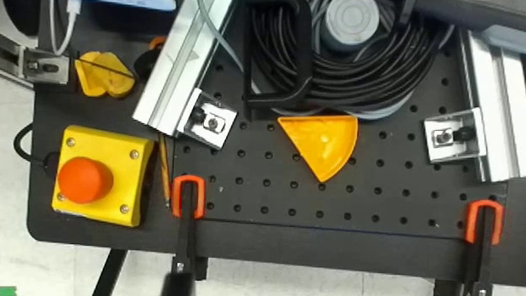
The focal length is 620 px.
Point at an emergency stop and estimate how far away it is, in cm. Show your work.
Position in the image: (104, 177)
Edge pixels: (57, 167), (145, 184)
Size in the image = √((145 - 57)² + (184 - 167)²) = 90 px
Actual size ≈ 7.9 cm
Distance = focal length × actual size / size in the image = 620 × 7.9 / 90 = 54.4 cm
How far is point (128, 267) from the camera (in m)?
1.328
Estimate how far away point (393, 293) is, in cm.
129.0
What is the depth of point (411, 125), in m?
0.579
